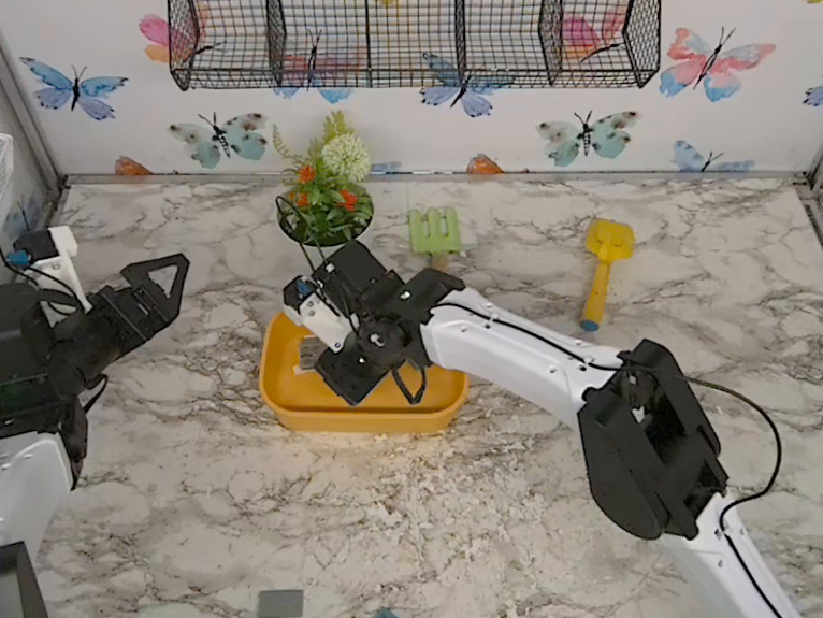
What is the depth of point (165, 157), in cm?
125.2
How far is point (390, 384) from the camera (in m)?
0.893
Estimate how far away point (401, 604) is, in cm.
84.7
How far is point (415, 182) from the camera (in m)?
1.237
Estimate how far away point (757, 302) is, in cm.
108.9
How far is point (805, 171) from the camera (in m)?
1.268
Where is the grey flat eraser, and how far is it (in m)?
(274, 602), 0.852 m
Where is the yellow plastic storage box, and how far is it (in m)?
(301, 400), 0.996 m
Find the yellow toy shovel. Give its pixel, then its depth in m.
(609, 243), 1.125 m
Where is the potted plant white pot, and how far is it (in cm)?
(326, 198), 98.3 cm
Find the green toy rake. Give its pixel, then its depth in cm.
(437, 233), 117.1 cm
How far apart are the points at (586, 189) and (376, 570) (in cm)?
64.8
